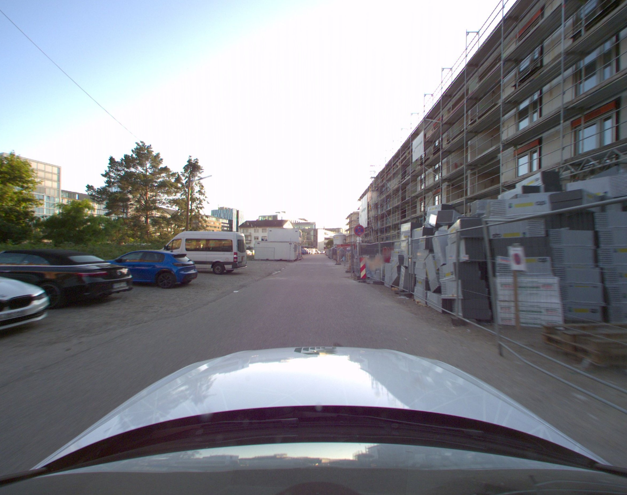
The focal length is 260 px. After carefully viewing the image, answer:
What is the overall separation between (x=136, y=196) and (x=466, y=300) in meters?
42.9

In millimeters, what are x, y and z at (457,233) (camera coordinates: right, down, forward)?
(3047, -303, 5487)

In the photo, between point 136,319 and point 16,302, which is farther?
point 136,319

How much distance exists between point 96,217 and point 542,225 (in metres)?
27.3

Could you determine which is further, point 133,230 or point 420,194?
point 133,230

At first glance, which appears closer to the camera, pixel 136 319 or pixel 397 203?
pixel 136 319

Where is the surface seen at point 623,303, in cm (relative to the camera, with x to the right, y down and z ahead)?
(657, 117, 551)

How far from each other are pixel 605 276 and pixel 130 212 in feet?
165

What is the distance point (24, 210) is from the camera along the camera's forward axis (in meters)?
19.3

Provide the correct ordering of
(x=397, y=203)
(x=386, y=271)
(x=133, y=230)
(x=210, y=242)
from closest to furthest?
(x=386, y=271) < (x=210, y=242) < (x=397, y=203) < (x=133, y=230)

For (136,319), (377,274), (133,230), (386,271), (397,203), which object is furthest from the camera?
(133,230)

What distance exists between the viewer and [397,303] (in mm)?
7586

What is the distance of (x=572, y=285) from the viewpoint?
5589 mm

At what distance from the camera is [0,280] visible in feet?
16.5

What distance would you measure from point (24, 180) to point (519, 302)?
96.8 feet

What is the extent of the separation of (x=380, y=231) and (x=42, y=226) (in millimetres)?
38128

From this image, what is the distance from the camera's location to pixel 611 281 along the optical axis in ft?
18.3

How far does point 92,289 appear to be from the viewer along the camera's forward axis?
6.56 metres

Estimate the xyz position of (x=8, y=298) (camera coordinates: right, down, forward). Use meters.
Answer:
(-5.31, 0.88, 4.44)

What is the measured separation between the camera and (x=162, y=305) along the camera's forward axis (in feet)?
23.6

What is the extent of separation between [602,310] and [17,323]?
1152 cm

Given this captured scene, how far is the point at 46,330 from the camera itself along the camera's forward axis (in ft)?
16.1

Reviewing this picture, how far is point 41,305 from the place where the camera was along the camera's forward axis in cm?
498
